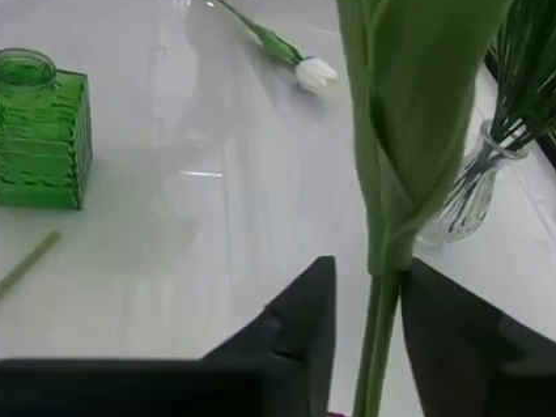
Question: Would it be wrong to say the green vase is in the left half of the picture?
Answer: no

Question: Within the frame, could more equal-width items be lined up side by side to the right of the green vase than to its left?
Answer: yes

